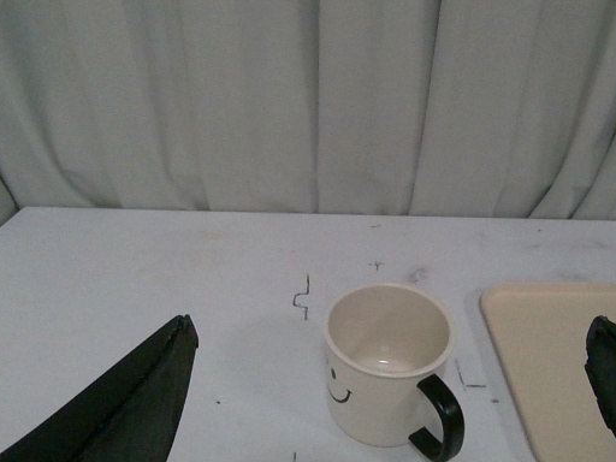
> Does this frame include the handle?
yes
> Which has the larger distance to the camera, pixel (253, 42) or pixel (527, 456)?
pixel (253, 42)
